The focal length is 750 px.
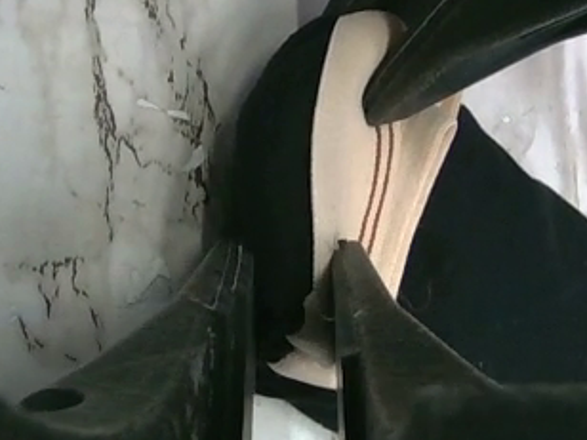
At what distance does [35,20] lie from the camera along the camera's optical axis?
0.130m

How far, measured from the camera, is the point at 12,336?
0.428 feet

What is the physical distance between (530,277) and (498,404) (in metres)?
0.212

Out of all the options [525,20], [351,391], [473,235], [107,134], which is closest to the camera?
[351,391]

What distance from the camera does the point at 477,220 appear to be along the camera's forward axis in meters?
0.213

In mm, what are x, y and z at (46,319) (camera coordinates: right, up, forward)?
(-43, -17, 134)

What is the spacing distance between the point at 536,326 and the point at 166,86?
0.487 feet

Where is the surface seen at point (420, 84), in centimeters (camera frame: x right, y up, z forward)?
(2.5, 2.6, 14.2)

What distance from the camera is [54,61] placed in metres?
0.133

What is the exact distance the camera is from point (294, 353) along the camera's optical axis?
0.146 meters

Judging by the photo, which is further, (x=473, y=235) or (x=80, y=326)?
(x=473, y=235)

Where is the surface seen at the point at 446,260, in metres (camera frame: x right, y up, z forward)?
(0.042, -0.011, 0.203)

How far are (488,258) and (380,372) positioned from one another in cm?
14.3

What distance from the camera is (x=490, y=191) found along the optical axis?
0.219 meters

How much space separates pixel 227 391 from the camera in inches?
4.39

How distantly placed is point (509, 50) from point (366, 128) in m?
0.033

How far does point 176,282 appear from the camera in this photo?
0.152 metres

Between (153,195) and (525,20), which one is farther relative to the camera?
(153,195)

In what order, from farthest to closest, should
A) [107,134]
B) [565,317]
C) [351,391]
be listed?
[565,317] > [107,134] > [351,391]

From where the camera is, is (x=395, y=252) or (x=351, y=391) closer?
(x=351, y=391)

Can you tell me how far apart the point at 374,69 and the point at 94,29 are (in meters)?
0.055

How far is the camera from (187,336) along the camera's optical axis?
96 millimetres

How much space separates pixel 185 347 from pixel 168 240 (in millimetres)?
60
